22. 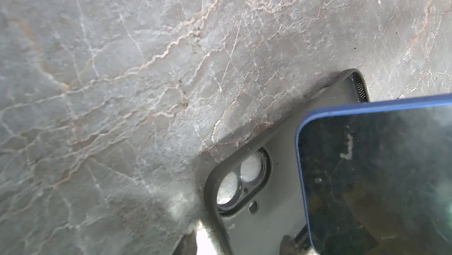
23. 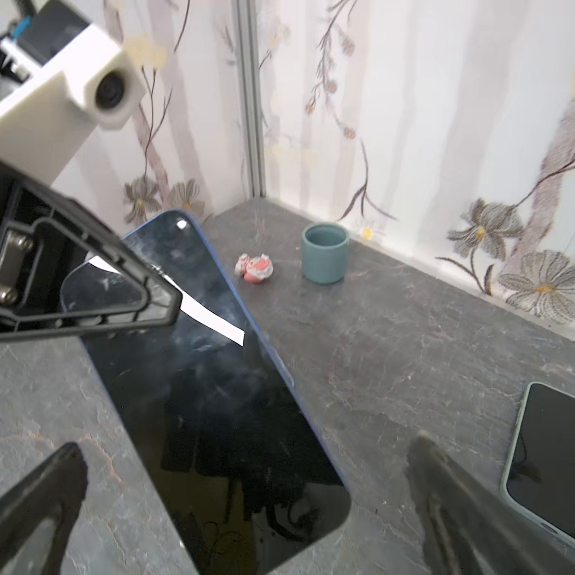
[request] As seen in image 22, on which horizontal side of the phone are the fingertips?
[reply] left
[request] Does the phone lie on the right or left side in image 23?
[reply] right
